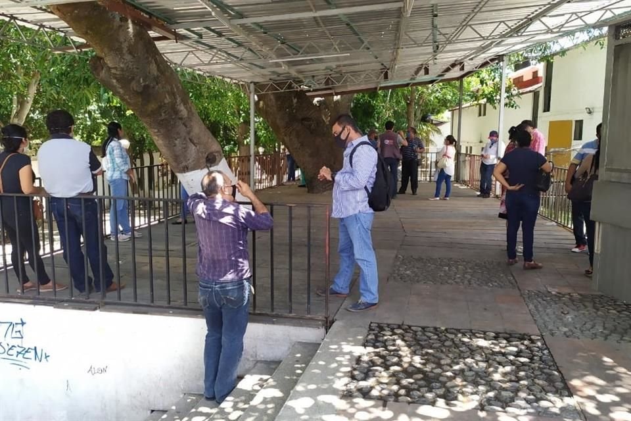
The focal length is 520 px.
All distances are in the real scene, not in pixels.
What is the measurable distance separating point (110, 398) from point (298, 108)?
34.4ft

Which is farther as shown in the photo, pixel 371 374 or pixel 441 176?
pixel 441 176

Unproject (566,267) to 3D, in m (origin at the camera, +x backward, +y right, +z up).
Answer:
(-6.43, 3.11, -0.70)

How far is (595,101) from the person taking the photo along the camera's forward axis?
20.3 meters

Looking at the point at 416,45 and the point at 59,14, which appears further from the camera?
the point at 416,45

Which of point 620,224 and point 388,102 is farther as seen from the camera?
point 388,102

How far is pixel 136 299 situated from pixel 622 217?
4757 millimetres

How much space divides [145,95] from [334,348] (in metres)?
3.48

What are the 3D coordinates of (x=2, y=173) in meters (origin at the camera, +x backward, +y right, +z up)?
(-5.37, -3.23, 0.38)

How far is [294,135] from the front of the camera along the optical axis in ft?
46.0

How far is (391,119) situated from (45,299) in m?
24.1

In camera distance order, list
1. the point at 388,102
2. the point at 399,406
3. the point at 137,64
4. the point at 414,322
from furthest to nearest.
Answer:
the point at 388,102 > the point at 137,64 > the point at 414,322 > the point at 399,406

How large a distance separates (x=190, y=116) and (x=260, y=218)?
9.80 feet

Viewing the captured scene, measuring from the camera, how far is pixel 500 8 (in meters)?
7.59

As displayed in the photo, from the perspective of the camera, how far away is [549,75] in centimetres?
2384

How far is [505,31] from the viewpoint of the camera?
946 centimetres

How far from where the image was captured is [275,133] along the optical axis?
14.8 meters

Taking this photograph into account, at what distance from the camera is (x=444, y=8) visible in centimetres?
727

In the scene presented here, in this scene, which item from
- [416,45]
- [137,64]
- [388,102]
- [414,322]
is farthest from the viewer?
[388,102]

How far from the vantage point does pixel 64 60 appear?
380 inches

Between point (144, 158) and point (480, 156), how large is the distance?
17.8 metres

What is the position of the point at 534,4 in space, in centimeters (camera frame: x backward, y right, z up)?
(-739, 310, 293)

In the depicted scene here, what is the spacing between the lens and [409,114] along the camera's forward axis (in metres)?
22.5
